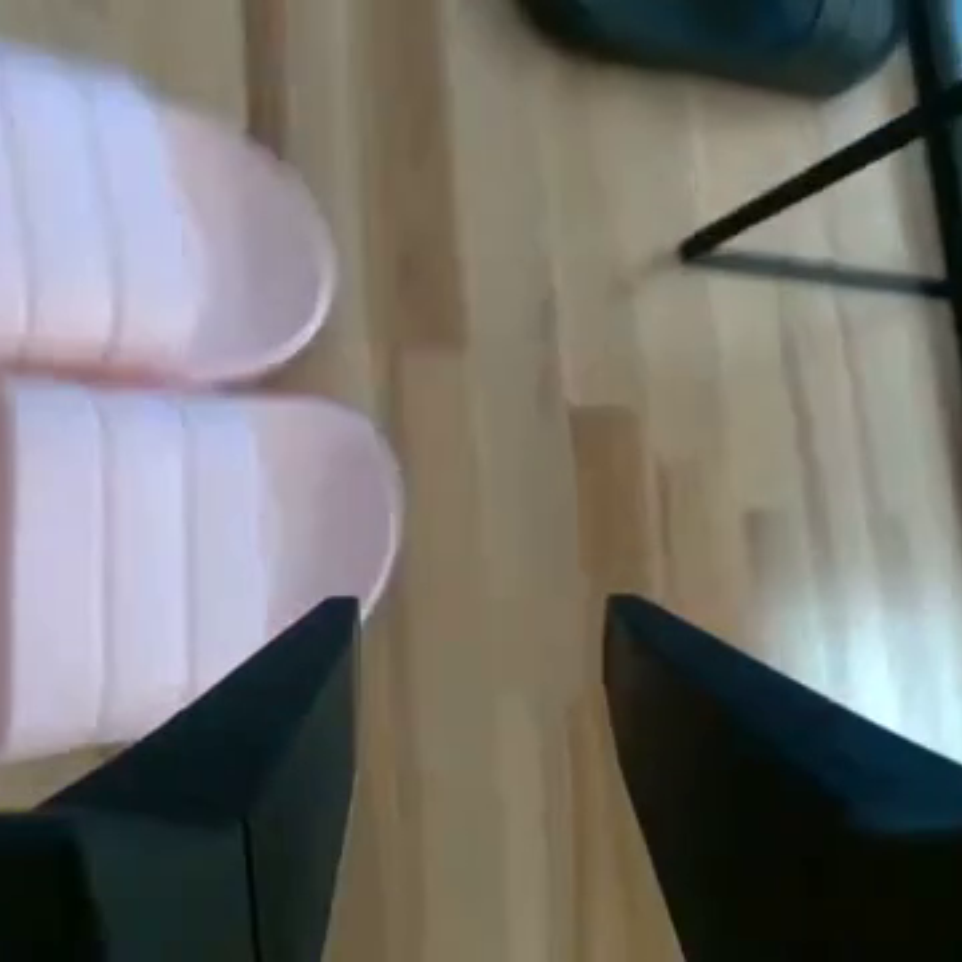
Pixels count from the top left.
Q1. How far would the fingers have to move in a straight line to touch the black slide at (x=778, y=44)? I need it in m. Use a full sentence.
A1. The separation between the fingertips and the black slide at (x=778, y=44) measures 0.42 meters.

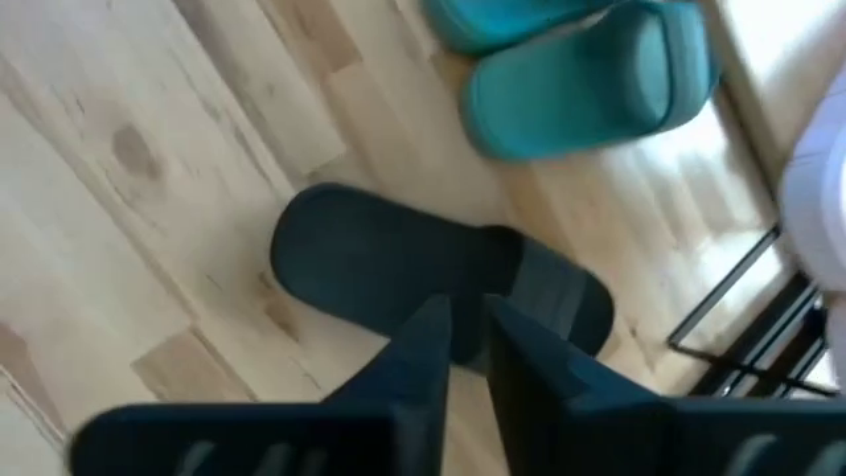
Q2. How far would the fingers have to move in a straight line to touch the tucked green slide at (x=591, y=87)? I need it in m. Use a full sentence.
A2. The separation between the fingertips and the tucked green slide at (x=591, y=87) measures 0.29 meters.

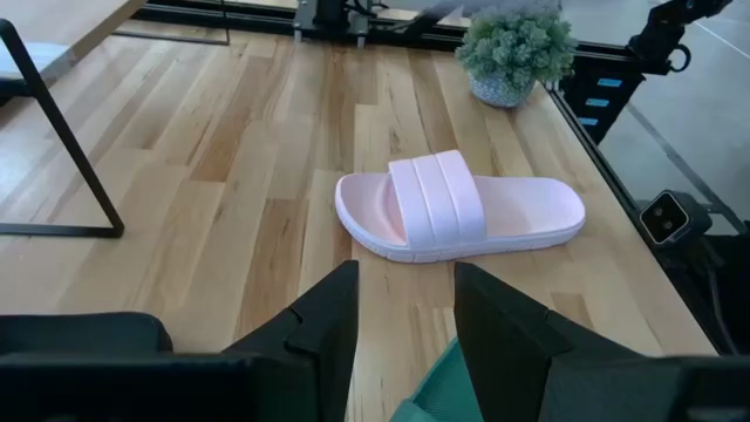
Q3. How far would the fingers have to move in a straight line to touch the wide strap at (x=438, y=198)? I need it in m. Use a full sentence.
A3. The separation between the fingertips and the wide strap at (x=438, y=198) measures 0.23 meters.

